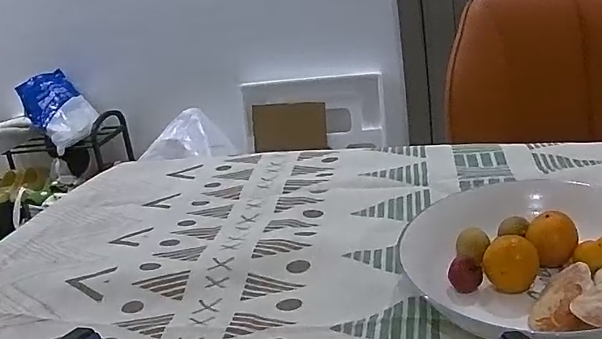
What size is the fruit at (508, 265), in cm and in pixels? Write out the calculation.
Physical size: about 3.9 cm
Opposite edges: (495, 289), (525, 239)
Size in the image = sqrt((525 - 495)^2 + (289 - 239)^2) = 58 px
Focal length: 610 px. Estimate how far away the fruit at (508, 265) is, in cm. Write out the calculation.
Depth = focal length * physical size / size in the image = 610 * 3.9 / 58 = 41.0 cm
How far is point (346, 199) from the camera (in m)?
0.579
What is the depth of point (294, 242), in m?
0.505
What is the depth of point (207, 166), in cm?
73.1
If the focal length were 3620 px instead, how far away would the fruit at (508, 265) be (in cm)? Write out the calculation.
Depth = focal length * physical size / size in the image = 3620 * 3.9 / 58 = 243.4 cm
